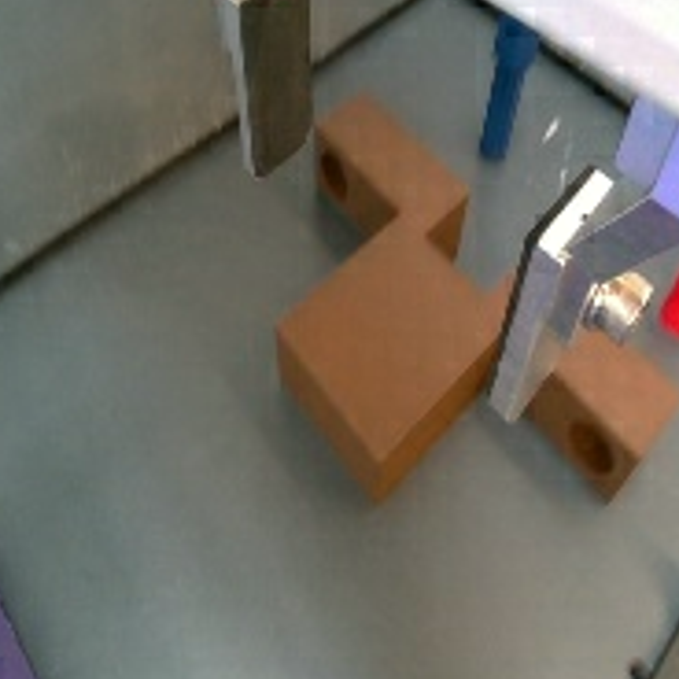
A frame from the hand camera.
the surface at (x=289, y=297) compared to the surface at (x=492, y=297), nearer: the surface at (x=492, y=297)
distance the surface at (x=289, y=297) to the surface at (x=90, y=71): 4.9 in
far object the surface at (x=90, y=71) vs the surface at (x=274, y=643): the surface at (x=90, y=71)
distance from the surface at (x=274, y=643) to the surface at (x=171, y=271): 5.6 in
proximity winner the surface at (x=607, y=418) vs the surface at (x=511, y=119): the surface at (x=607, y=418)
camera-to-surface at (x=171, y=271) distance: 10.9 in
